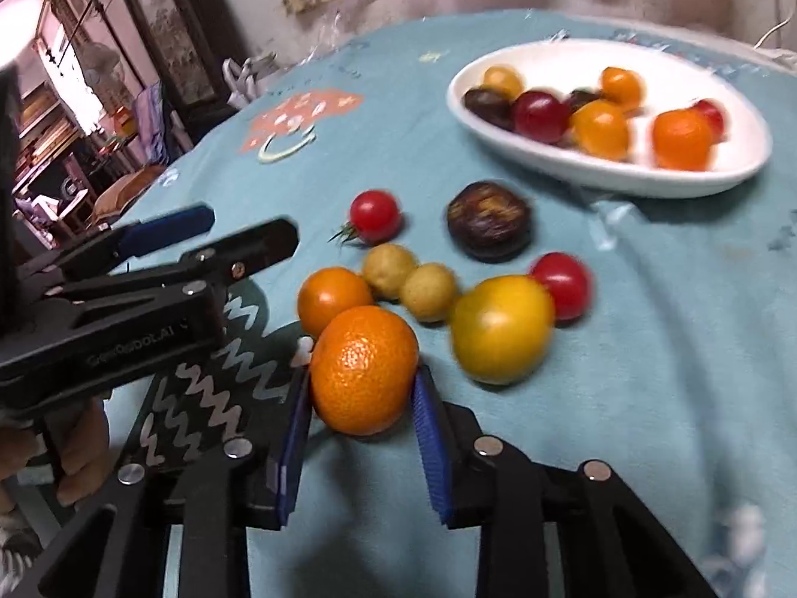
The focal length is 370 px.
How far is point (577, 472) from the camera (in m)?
0.063
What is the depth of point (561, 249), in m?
0.164
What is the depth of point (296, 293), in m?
0.208
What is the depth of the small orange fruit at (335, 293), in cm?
16.6
